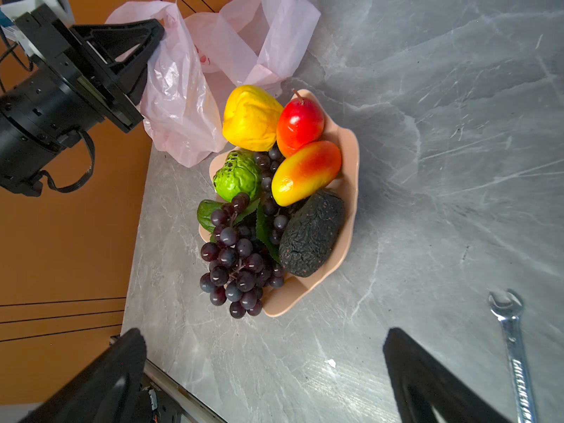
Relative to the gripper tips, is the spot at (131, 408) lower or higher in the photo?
lower

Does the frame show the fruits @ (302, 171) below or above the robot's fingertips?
above

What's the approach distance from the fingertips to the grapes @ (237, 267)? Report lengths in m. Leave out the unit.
0.129

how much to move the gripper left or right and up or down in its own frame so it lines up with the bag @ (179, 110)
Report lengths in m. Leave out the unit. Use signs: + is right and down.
-0.096, -0.056

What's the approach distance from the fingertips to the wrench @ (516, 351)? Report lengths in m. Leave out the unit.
0.049

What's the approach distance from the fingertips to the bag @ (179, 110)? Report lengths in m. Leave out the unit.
0.225

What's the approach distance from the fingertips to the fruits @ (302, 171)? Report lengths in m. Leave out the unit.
0.157

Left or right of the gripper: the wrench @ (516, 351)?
right

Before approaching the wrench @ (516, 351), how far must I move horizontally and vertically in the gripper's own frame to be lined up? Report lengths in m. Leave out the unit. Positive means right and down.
0.188, 0.084

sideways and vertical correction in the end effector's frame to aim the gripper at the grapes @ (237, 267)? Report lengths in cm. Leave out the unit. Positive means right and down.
-2.8, 7.4

